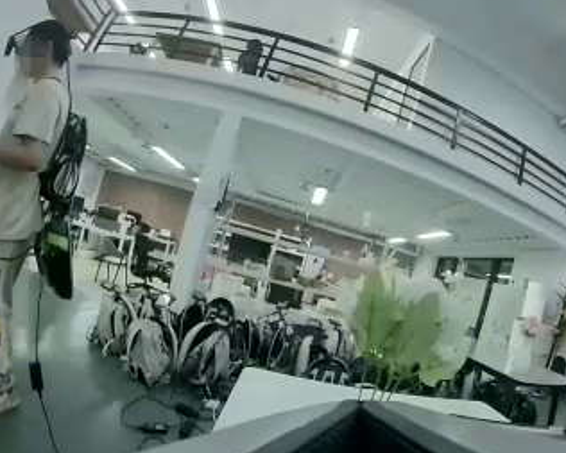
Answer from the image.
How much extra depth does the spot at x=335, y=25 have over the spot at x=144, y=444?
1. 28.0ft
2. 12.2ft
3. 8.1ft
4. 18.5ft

2.

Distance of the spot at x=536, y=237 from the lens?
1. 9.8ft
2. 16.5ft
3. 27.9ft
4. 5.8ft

1.

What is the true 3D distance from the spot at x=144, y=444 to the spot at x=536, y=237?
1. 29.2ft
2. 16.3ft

2.

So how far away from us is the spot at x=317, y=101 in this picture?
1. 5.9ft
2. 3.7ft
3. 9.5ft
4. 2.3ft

3.

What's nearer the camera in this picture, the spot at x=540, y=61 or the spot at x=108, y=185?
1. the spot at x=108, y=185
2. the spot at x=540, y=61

2.

